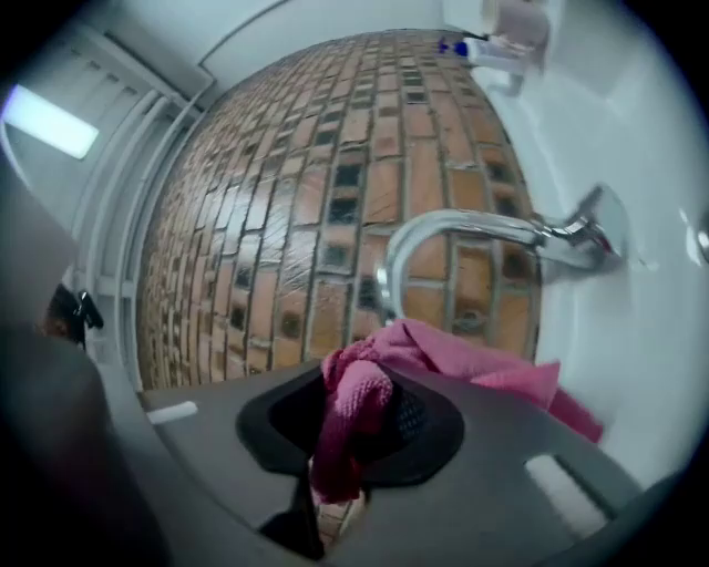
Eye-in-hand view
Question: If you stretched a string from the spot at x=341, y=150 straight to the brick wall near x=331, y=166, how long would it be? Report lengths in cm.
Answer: ~4 cm

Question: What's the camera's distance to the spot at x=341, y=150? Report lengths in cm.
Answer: ~25 cm

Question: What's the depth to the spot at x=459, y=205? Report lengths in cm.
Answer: ~20 cm

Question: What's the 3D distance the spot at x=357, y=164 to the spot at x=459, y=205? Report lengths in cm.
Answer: ~17 cm

